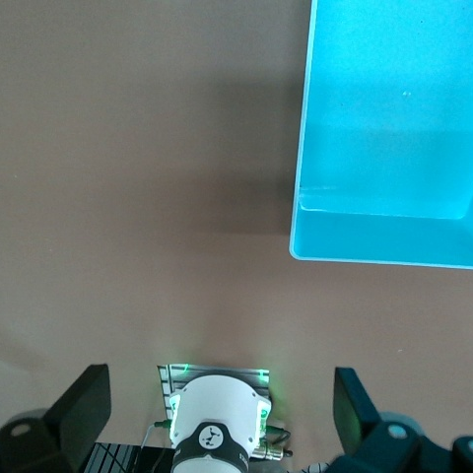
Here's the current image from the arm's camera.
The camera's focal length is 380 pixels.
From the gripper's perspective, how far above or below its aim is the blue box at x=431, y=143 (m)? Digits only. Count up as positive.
+0.136
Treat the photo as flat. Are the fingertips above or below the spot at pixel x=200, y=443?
above
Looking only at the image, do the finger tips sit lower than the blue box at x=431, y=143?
yes
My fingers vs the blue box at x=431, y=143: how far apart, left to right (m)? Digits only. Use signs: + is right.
+0.222
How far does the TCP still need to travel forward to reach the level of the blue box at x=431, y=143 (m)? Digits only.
0.291
